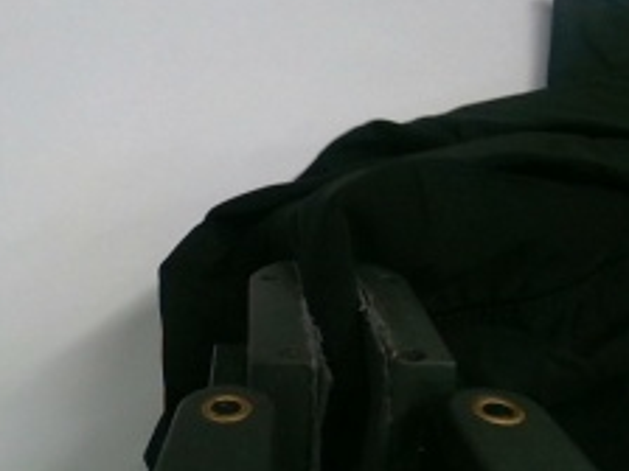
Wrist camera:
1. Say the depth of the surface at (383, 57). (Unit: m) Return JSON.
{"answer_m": 0.268}
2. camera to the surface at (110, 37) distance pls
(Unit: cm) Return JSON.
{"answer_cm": 24.8}
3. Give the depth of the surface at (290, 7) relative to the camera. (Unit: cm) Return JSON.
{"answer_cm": 28.2}
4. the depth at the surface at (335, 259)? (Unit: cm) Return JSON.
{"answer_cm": 11.1}
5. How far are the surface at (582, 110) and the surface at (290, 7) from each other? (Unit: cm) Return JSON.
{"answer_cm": 13.4}
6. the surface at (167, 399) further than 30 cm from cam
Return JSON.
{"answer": false}
